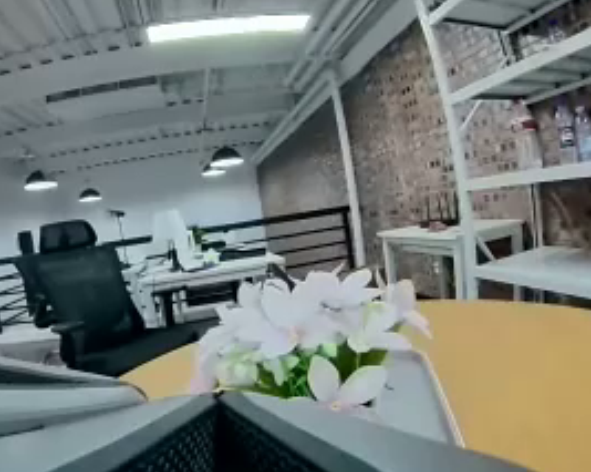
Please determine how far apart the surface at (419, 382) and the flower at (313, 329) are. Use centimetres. roughly 27.1 centimetres
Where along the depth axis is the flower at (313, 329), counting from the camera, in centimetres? roughly 25.1 centimetres
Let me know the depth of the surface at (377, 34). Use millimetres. roughly 2878 millimetres
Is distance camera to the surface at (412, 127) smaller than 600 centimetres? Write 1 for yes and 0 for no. 1
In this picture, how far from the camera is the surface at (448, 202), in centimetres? roughly 257.0 centimetres
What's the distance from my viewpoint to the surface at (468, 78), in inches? roughly 83.5 inches
